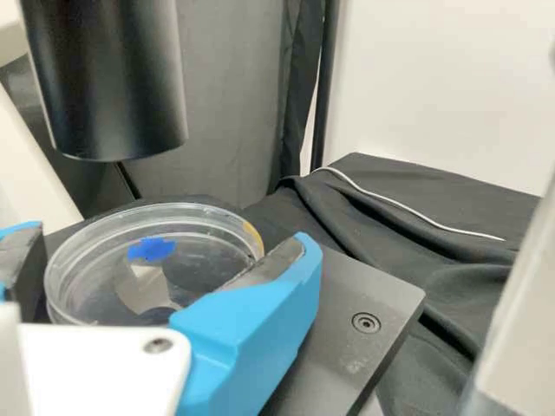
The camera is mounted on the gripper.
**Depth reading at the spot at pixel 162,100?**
0.121 m

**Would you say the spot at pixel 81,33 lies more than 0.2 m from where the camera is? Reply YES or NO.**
NO

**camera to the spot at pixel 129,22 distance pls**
0.108 m

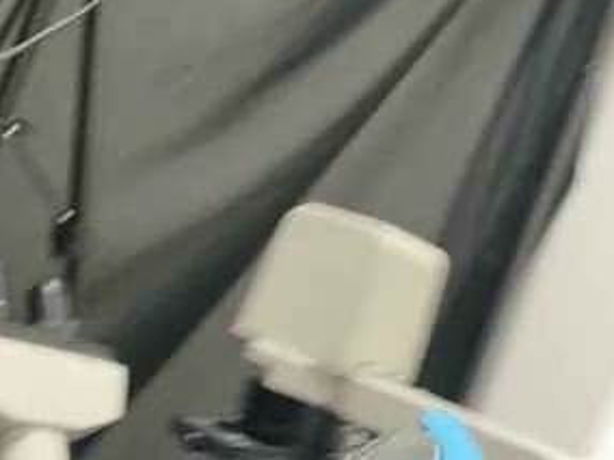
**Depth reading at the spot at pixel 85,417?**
0.640 m

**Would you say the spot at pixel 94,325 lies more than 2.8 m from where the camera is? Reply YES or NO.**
NO

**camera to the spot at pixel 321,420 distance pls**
0.443 m

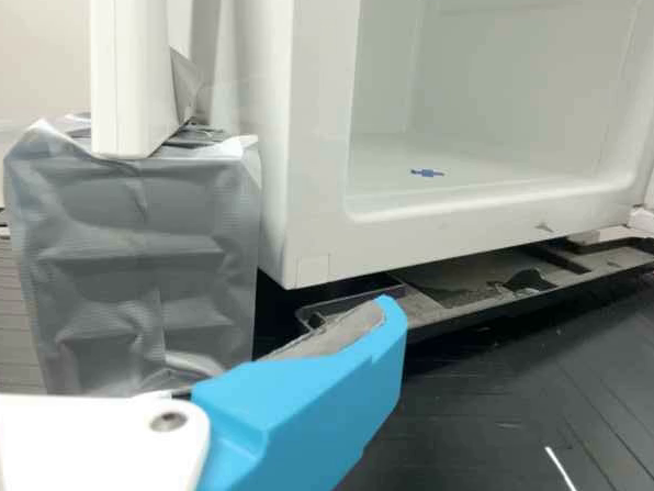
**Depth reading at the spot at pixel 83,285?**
0.201 m

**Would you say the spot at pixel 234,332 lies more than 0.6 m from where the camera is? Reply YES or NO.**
NO

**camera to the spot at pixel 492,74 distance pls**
0.480 m

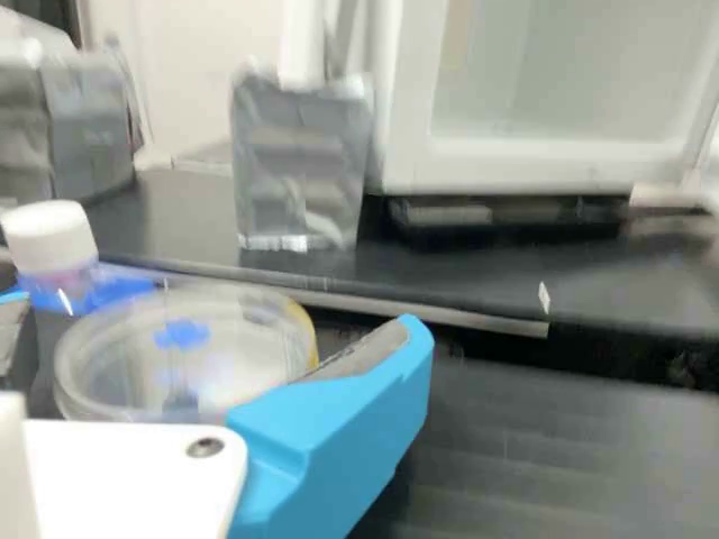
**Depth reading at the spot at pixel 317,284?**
0.328 m

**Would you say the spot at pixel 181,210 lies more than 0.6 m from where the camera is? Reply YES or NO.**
NO

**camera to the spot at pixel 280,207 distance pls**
0.361 m

